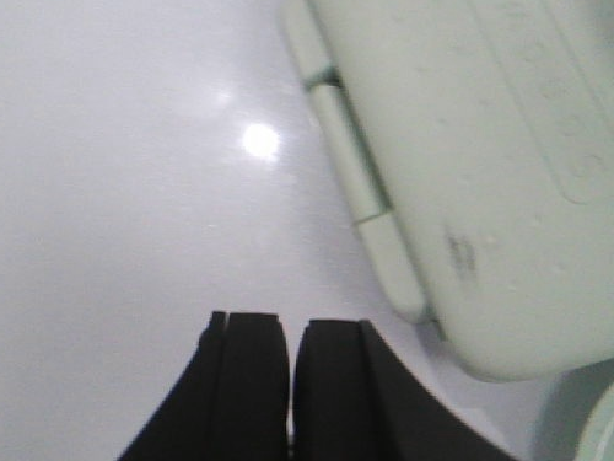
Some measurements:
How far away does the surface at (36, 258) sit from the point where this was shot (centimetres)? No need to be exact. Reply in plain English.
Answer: The estimated depth of the surface at (36, 258) from the camera is 41 centimetres.
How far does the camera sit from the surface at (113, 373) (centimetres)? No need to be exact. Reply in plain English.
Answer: The depth of the surface at (113, 373) is 38 centimetres.
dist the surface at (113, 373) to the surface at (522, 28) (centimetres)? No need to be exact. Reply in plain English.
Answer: A straight line from the surface at (113, 373) to the surface at (522, 28) would be 30 centimetres long.
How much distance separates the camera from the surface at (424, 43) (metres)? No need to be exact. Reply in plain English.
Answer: Looking through the camera, the surface at (424, 43) is about 0.27 metres away.
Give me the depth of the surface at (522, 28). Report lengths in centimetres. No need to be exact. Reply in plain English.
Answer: The depth of the surface at (522, 28) is 26 centimetres.
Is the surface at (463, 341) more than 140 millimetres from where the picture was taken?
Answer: Yes.
